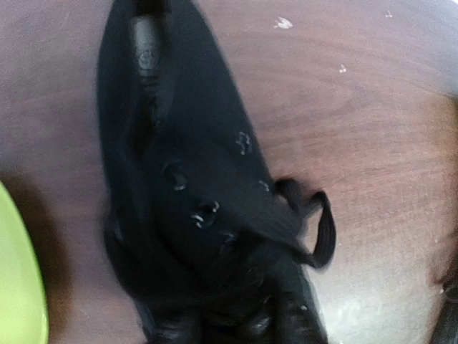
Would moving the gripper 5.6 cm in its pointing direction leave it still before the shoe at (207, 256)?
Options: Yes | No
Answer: No
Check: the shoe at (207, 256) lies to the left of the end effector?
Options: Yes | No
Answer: Yes
